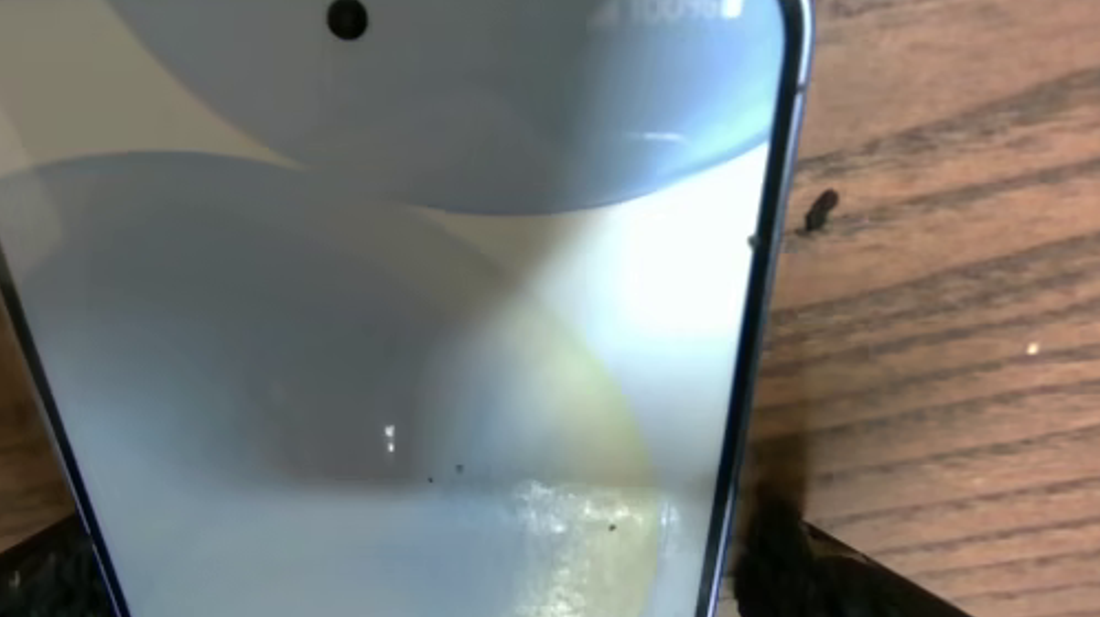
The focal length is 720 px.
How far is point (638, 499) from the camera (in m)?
0.087
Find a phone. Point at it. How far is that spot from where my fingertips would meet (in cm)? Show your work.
Where the fingertips would meet: at (440, 552), depth ≈ 9.5 cm
Phone: at (373, 177), depth ≈ 7.0 cm
Ahead = object depth − fingertip depth = 7.0 − 9.5 = -2.5 cm
Right of the fingertips ≈ -0.6 cm
Down from the fingertips ≈ -4.6 cm
Total distance = √(ahead² + right² + down²) = √((-2.5)² + (-0.6)² + (-4.6)²) = 5.3 cm
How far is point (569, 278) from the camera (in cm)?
7.4
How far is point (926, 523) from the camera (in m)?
0.092
